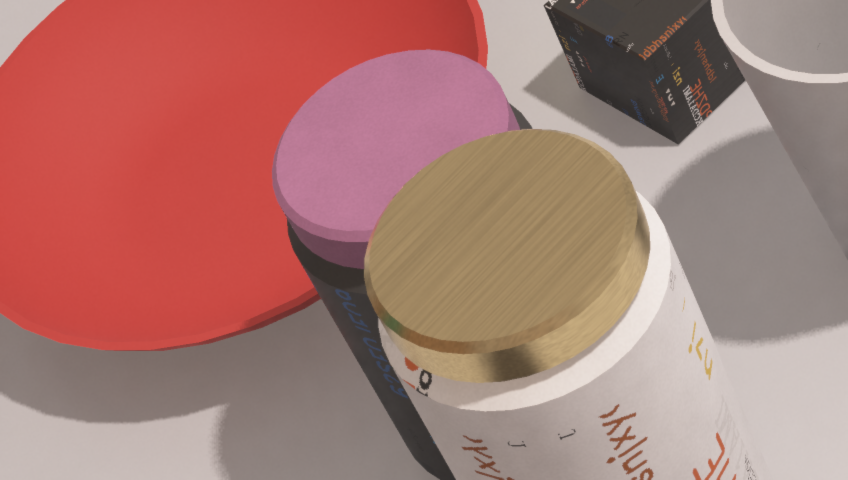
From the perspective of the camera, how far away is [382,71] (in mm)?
762

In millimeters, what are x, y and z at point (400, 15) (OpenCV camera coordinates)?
(-7, -71, 923)

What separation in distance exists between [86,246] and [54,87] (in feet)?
0.202

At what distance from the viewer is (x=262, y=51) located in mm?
950

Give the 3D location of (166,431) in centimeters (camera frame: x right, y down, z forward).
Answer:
(-7.7, 5.7, 86.6)

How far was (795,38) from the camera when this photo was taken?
0.791 meters

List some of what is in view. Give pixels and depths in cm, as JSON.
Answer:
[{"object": "jar", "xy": [550, 321], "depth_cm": 64.8}]

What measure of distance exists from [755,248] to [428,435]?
116mm

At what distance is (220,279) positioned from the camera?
893 mm

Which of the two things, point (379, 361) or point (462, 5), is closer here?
point (379, 361)

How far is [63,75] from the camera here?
95.0 centimetres

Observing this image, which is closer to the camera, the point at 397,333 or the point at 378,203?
the point at 397,333

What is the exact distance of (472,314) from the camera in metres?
0.656

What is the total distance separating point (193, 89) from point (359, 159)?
0.218 metres

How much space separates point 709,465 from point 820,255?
14.0cm

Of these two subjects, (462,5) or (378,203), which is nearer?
(378,203)

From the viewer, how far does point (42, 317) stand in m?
0.875

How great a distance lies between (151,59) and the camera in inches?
37.63
